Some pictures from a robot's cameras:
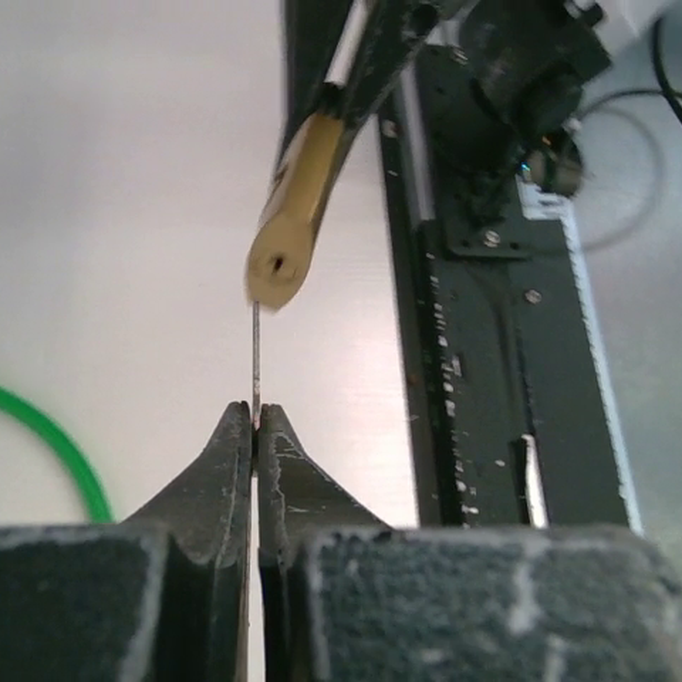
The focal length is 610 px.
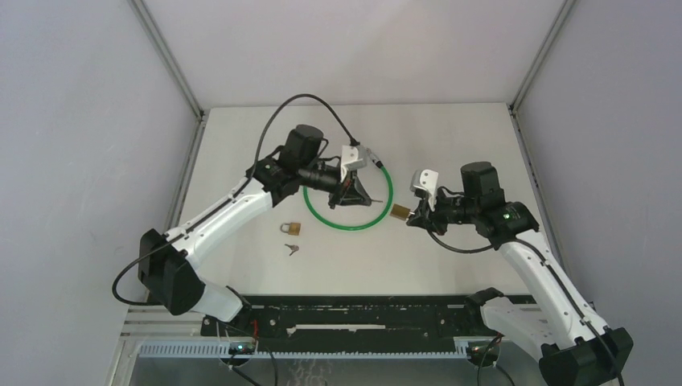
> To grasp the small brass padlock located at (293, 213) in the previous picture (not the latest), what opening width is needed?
15mm.
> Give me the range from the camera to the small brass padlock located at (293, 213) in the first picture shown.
159mm.
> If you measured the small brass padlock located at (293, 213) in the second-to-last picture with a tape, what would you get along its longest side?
61mm.
